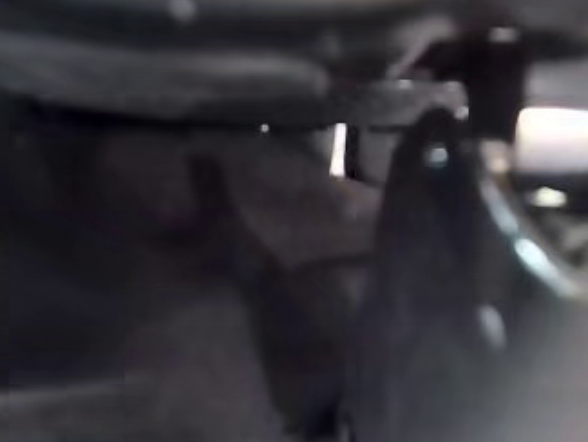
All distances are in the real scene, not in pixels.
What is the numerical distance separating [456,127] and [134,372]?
6.6cm

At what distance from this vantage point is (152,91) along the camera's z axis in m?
0.07

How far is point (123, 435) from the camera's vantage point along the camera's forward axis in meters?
0.09

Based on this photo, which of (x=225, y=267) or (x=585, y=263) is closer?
(x=585, y=263)

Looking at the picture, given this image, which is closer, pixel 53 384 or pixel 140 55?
pixel 140 55

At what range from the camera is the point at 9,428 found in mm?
91

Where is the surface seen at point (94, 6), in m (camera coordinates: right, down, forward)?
(-0.020, -0.021, 0.052)

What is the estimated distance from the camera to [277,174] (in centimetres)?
10.4

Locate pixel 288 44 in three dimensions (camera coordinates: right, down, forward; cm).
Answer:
(-0.1, -1.9, 5.7)

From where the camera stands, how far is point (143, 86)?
0.06 metres

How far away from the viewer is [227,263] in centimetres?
9.7

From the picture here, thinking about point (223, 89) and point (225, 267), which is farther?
point (225, 267)

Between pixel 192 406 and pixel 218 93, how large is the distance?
2.16 inches

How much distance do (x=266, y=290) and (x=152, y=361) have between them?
0.075 ft

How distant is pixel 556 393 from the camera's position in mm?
51

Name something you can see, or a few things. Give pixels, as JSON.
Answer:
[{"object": "black cloth", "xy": [6, 272]}]

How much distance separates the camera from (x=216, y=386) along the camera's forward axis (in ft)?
0.30

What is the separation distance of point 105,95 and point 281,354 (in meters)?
0.05
